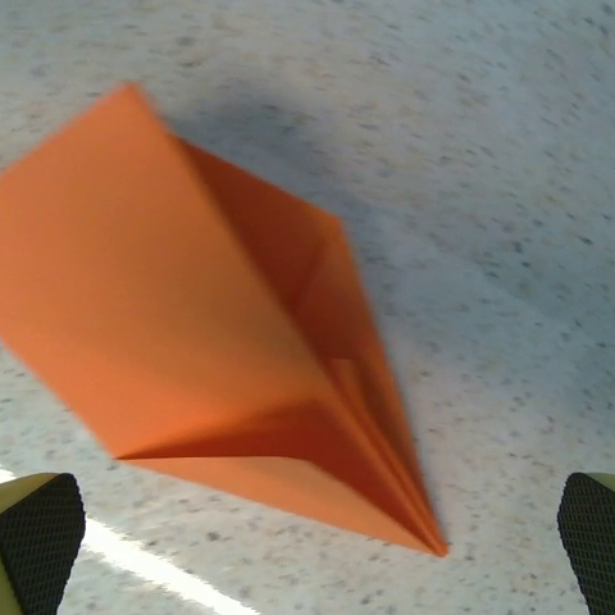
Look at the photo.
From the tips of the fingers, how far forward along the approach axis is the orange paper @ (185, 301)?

0.067 metres

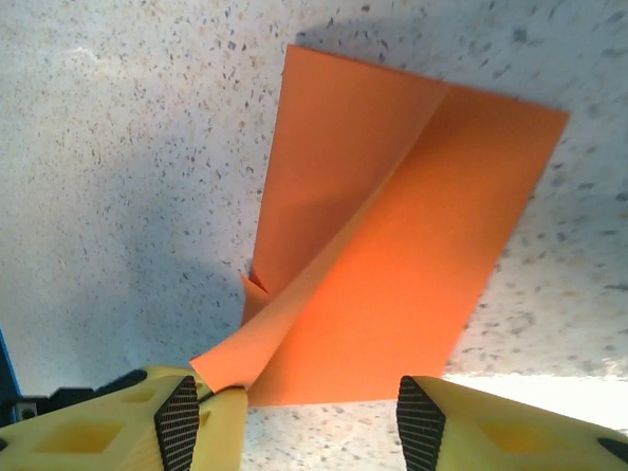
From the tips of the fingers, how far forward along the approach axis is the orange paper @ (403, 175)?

0.058 metres

